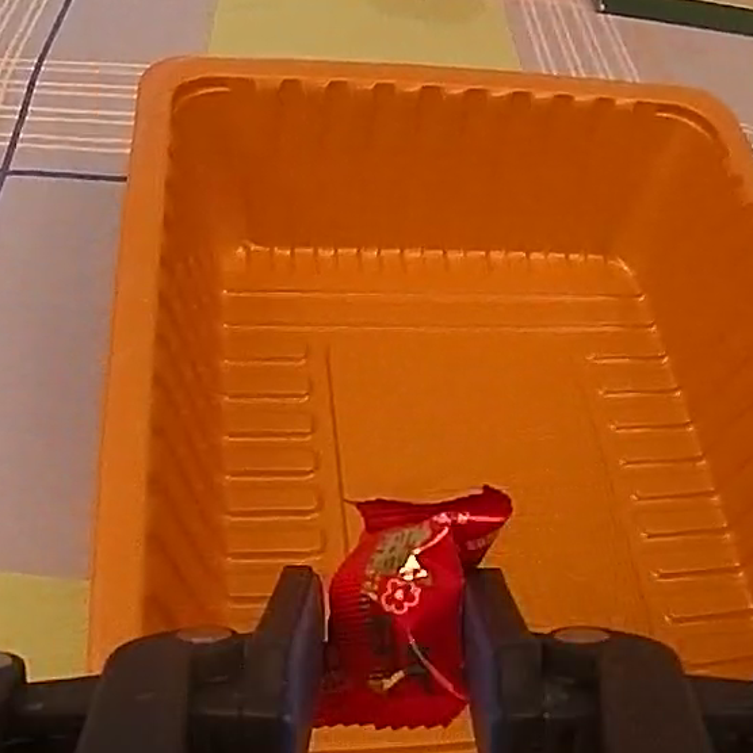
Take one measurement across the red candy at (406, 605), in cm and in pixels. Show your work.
Physical size ~ 3.6 cm
Edges: (377, 729), (430, 503)
Size in pixels = sqrt((430 - 377)**2 + (729 - 503)**2) = 232 px
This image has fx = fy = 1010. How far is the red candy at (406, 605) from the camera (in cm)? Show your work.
Depth = focal length * physical size / size in pixels = 1010 * 3.6 / 232 = 15.7 cm
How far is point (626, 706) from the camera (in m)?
0.087
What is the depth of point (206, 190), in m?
0.337
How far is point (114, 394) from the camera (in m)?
0.233
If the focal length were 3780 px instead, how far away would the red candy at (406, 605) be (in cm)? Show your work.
Depth = focal length * physical size / size in pixels = 3780 * 3.6 / 232 = 58.7 cm
